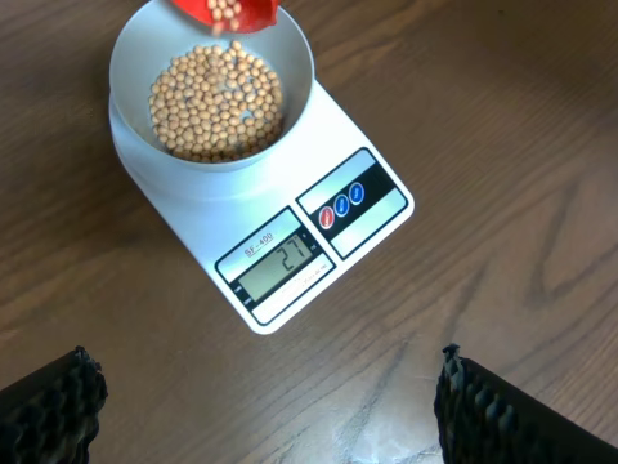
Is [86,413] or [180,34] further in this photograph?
[180,34]

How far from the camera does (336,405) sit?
11.58 inches

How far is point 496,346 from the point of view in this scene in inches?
12.57

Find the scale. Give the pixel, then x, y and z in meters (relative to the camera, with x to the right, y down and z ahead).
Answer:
(343, 151), at (0.024, -0.059, 0.311)

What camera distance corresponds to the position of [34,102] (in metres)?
0.30

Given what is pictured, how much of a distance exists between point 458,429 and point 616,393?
30.9 cm

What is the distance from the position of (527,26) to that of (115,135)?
35.9 centimetres

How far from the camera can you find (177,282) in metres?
0.29

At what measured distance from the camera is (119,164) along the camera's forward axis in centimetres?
30.5

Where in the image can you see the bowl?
(137, 67)

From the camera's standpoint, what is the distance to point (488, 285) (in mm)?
328

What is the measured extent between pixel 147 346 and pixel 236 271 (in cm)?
8.2

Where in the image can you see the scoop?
[225, 10]

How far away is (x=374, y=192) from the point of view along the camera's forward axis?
31.3 centimetres

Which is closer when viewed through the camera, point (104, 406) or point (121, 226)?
point (104, 406)

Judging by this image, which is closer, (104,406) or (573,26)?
(104,406)

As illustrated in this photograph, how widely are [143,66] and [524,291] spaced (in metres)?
0.32

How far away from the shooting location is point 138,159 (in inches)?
10.17

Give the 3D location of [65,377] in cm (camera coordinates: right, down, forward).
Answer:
(-4.9, 2.9, 8.0)

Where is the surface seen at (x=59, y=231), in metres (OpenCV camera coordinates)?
(-0.181, 0.000, 0.289)
